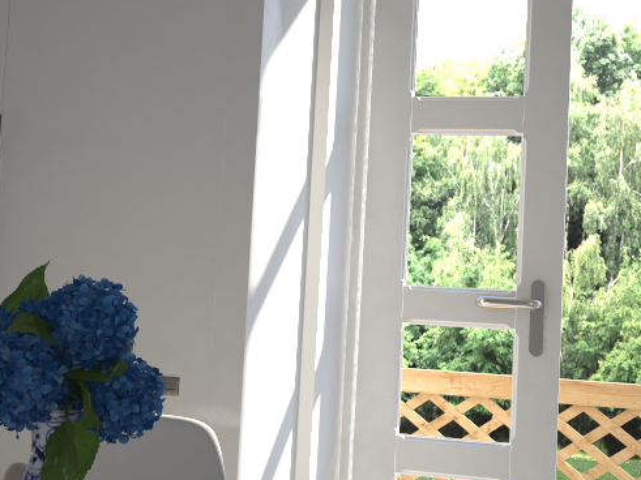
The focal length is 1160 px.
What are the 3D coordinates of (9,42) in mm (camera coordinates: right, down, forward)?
(-796, -507, 2917)

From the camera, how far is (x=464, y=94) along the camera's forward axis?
12.3m

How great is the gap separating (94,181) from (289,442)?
88 centimetres

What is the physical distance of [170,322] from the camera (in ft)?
9.02

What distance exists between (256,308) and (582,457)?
9.75m

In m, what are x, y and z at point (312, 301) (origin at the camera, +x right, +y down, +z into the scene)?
(-0.02, 0.17, 3.19)

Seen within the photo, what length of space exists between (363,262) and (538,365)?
588 mm

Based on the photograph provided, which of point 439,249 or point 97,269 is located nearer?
point 97,269

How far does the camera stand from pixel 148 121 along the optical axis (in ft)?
9.20

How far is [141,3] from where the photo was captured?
283cm

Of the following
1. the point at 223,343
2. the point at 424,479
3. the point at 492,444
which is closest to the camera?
the point at 223,343

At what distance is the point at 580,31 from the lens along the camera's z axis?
12230 millimetres

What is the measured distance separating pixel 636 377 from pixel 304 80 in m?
9.46

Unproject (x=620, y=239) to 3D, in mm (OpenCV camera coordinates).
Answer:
(3042, -8, 11979)

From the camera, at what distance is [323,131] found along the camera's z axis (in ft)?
10.6

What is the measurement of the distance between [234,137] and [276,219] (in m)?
0.27

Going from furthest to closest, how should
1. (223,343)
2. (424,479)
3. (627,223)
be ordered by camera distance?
1. (627,223)
2. (424,479)
3. (223,343)

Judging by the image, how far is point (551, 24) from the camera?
3.41m

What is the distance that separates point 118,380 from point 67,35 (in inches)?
69.6

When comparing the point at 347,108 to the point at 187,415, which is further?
the point at 347,108

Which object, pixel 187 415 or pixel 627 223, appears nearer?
pixel 187 415

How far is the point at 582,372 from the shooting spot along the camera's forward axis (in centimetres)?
1196

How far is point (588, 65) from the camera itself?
12184 millimetres
